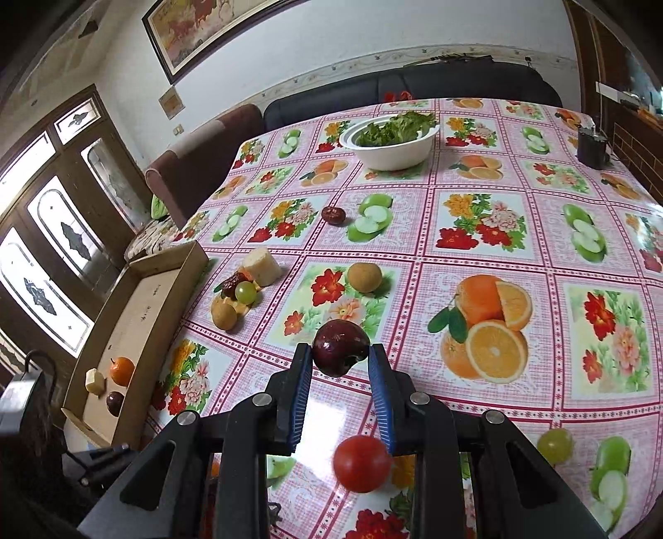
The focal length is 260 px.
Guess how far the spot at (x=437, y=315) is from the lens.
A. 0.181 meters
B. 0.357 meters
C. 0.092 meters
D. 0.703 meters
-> A. 0.181 meters
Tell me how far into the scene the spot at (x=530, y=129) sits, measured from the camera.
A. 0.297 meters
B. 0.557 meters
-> A. 0.297 meters
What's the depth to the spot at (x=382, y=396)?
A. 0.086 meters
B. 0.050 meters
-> A. 0.086 meters
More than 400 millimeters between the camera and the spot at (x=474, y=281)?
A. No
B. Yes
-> A. No
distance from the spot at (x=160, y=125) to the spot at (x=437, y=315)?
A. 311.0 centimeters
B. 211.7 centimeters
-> A. 311.0 centimeters
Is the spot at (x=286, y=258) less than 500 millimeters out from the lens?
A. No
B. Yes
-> B. Yes
